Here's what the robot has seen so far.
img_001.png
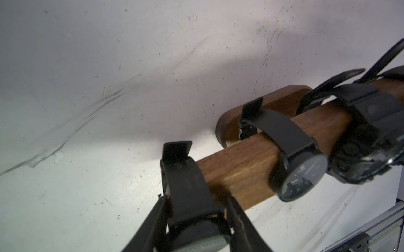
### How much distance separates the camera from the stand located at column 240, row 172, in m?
Approx. 0.085 m

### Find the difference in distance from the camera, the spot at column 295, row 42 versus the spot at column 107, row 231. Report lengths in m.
Approx. 0.047 m

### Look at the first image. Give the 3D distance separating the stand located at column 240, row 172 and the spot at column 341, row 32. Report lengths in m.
Approx. 0.294 m

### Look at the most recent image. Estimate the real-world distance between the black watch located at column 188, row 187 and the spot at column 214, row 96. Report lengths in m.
Approx. 0.114 m

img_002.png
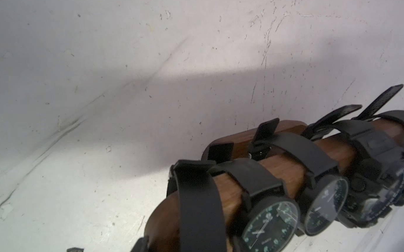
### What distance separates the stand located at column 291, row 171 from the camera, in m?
Approx. 0.110 m

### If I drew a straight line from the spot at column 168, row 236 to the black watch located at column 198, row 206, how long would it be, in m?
Approx. 0.015 m

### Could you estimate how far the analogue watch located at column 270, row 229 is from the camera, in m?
Approx. 0.093 m

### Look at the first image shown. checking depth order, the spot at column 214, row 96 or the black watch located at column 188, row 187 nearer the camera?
The black watch located at column 188, row 187

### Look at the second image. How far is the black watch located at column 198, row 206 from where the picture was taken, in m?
Approx. 0.075 m

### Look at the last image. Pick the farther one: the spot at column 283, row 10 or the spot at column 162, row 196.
The spot at column 283, row 10

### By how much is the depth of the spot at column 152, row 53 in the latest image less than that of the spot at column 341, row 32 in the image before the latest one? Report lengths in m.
0.064 m

